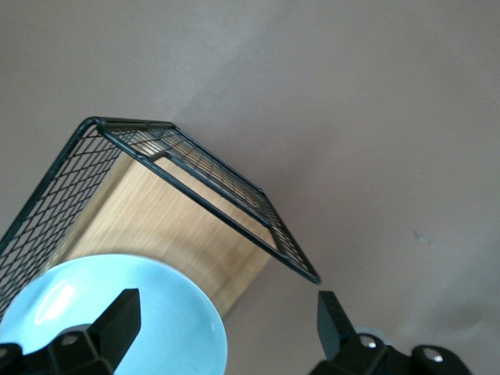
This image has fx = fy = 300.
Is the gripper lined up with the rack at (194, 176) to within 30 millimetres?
no

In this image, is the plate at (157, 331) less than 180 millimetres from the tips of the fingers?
yes

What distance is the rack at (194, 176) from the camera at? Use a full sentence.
In camera coordinates, the rack at (194, 176) has a depth of 209 millimetres.

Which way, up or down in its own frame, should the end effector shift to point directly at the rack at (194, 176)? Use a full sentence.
To aim directly at the rack at (194, 176), the end effector must shift, in its own frame, up.

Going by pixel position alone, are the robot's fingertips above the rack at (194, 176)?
No.

